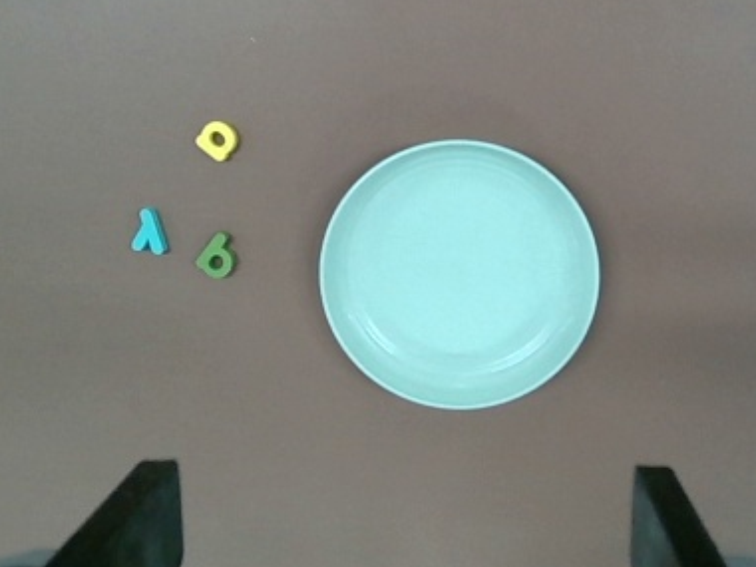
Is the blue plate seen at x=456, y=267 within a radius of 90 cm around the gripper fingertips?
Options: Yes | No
Yes
